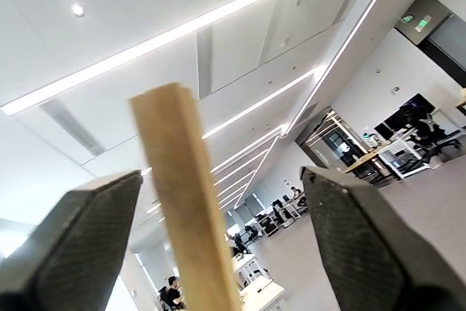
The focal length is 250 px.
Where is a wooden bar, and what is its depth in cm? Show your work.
Position in the image: (166, 117)
Endpoints: (165, 216), (216, 202)
Span in pixels = √((216 - 165)² + (216 - 202)²) = 53 px
True span ≈ 2.2 cm
Distance = focal length × true span / span in pixels = 250 × 2.2 / 53 = 10.4 cm
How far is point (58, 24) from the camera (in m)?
1.47
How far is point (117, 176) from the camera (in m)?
0.09
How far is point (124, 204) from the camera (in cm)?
8.5
